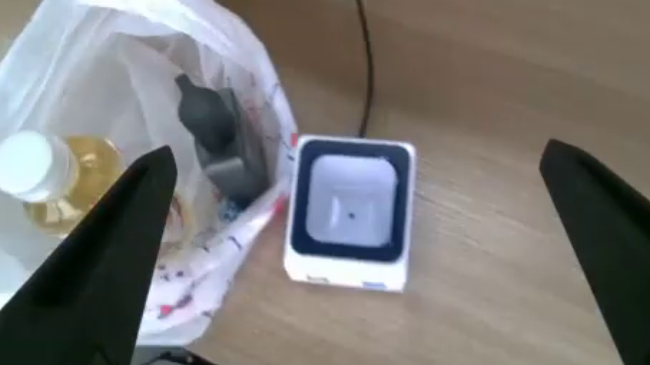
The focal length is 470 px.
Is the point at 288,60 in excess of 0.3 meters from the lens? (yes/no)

yes

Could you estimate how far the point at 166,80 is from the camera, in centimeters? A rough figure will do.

around 44 centimeters

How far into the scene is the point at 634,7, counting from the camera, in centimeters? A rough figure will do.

around 45 centimeters

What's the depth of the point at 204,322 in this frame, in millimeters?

around 382 millimeters

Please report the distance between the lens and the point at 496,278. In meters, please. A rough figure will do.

around 0.38 meters

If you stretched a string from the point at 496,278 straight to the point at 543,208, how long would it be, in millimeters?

around 74 millimeters

